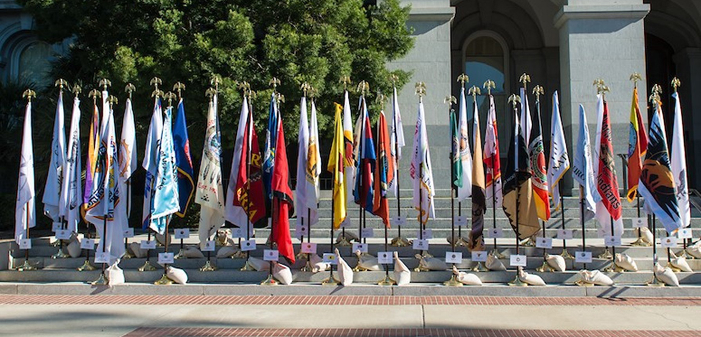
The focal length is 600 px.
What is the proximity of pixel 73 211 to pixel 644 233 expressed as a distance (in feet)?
36.5

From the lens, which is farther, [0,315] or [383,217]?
[383,217]

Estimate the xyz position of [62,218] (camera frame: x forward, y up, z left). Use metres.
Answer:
(11.98, -0.99, 5.77)

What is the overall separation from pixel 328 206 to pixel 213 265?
487cm

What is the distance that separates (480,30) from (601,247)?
12780 millimetres

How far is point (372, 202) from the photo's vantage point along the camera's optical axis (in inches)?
433

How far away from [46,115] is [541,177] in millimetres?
12551

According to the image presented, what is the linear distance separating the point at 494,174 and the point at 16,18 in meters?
22.0

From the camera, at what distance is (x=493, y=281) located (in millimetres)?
10516

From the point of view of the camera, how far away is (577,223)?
47.2ft

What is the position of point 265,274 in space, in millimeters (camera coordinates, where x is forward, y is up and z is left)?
(10797, -1919, 1534)

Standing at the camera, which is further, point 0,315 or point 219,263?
point 219,263

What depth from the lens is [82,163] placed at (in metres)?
15.8

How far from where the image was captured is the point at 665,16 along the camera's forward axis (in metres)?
21.5

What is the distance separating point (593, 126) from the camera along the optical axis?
16.2m

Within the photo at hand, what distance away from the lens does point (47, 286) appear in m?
10.6

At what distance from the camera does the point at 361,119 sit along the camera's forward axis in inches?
447

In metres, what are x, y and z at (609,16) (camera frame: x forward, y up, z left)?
(16.47, 4.19, -7.14)

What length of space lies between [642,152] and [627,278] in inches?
95.3

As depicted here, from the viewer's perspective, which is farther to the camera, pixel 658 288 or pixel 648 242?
pixel 648 242

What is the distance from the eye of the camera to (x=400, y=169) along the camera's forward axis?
16875mm
